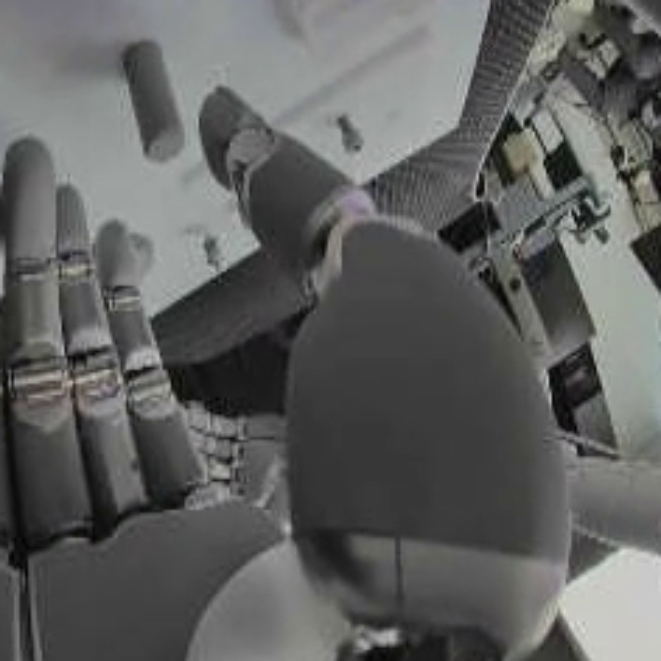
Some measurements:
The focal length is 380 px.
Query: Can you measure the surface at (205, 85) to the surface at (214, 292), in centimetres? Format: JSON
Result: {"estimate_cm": 30.3}
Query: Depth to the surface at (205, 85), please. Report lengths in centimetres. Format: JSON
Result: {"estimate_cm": 16.0}
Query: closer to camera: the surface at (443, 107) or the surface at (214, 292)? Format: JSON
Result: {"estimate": "surface at (443, 107)"}
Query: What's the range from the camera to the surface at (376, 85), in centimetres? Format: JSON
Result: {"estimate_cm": 22.4}
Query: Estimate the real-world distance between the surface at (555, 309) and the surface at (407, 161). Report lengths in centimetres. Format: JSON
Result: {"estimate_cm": 124.8}
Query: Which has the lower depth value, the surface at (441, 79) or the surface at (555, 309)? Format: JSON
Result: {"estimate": "surface at (441, 79)"}
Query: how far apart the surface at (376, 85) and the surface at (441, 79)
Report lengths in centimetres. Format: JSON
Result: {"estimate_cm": 7.2}
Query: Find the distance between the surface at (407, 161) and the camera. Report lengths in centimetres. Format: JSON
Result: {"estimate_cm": 38.0}
